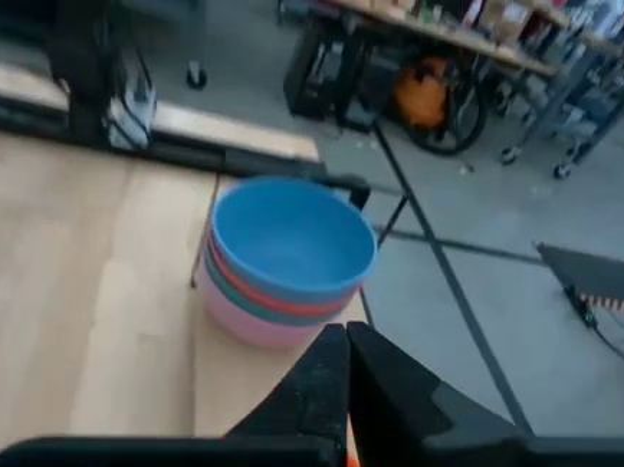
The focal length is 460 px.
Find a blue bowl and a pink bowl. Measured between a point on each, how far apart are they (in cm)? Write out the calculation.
Blue bowl: pixel (292, 236), depth ≈ 47.1 cm
Pink bowl: pixel (268, 335), depth ≈ 40.7 cm
Difference in the image plane ≈ 9.3 cm
Depth difference = 47.1 - 40.7 = 6.4 cm
Distance = √(difference in the image plane² + depth difference²) = √(9.3² + 6.4²) = 11.3 cm
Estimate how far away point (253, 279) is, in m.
0.361
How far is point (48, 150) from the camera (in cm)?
63.4
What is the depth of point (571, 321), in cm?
228.3
